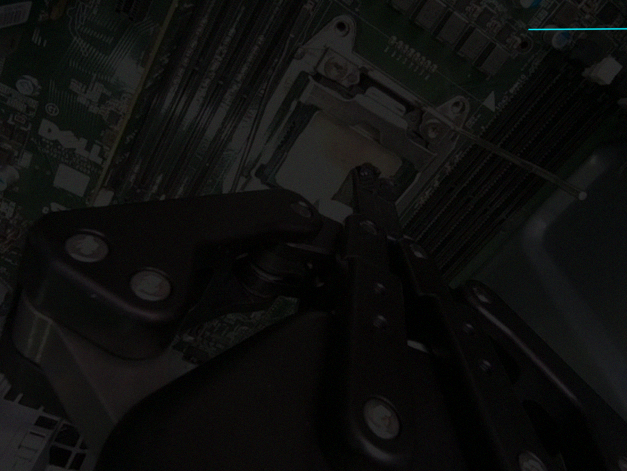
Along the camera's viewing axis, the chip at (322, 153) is 18.2 centimetres out.
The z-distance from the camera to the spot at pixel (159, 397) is 6.2 centimetres.
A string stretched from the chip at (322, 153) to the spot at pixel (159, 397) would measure 13.4 centimetres.
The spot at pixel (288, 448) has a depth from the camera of 6.2 centimetres.
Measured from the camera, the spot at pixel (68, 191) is 20.2 centimetres away.
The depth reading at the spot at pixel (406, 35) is 16.4 centimetres.
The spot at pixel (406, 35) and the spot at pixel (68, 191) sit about 15.8 centimetres from each other.
